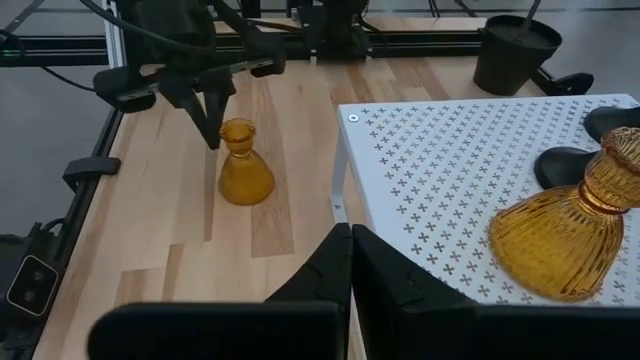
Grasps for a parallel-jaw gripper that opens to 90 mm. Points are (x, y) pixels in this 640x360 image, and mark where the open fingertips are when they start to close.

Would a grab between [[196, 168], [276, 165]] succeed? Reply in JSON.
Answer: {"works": false, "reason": "slips"}

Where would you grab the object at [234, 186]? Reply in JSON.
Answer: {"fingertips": [[212, 134], [267, 156]]}

